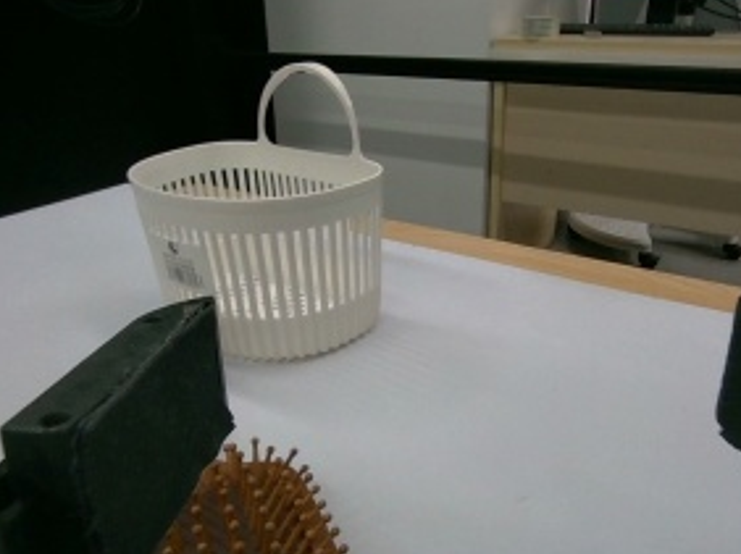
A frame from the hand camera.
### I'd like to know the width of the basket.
14.2 centimetres

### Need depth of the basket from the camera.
28.5 centimetres

